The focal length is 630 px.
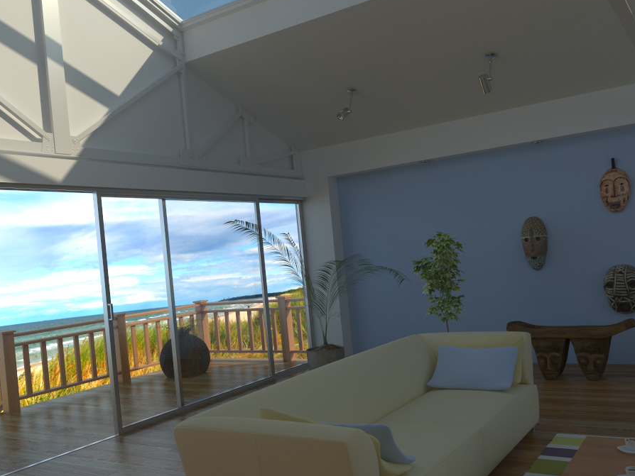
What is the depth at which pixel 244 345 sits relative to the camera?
6.45 m

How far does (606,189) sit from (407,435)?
3866 millimetres

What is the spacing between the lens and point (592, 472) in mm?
2746

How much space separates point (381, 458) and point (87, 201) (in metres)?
10.2

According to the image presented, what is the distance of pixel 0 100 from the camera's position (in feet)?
14.8

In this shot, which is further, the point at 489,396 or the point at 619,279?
the point at 619,279

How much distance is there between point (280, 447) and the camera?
7.70ft

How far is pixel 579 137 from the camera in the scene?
601 centimetres

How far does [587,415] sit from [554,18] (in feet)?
9.89

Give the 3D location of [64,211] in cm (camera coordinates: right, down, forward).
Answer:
(-449, -46, 1134)

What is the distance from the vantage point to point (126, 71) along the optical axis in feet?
18.3

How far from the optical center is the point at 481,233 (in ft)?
21.5

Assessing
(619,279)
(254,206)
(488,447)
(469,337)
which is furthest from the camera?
(254,206)

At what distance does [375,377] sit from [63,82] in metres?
3.32

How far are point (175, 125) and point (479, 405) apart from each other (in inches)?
153

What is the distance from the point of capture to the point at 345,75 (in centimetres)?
598

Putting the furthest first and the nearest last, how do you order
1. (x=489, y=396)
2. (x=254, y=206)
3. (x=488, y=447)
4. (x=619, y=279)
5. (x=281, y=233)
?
(x=281, y=233), (x=254, y=206), (x=619, y=279), (x=489, y=396), (x=488, y=447)

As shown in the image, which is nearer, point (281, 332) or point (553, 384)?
point (553, 384)

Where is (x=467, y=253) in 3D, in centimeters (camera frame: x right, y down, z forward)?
(159, 17, 666)

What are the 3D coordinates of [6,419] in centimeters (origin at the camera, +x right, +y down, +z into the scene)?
(-299, 175, 611)

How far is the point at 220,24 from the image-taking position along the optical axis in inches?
230

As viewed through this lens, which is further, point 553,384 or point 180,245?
point 180,245

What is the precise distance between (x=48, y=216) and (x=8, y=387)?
17.7ft
